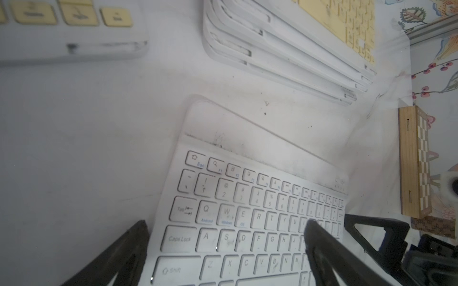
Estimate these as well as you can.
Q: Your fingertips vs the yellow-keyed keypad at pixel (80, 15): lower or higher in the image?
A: lower
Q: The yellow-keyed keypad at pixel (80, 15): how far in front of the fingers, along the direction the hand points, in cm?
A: 3.8 cm
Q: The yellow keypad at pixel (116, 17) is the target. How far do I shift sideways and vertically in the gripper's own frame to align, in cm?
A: 6.3 cm left, 10.5 cm up
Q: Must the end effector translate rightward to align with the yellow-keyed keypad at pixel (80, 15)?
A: nope
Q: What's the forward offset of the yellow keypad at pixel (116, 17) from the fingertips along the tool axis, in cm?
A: 4.9 cm
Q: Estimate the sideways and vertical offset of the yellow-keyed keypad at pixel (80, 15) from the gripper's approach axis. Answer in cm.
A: 7.6 cm left, 10.4 cm up
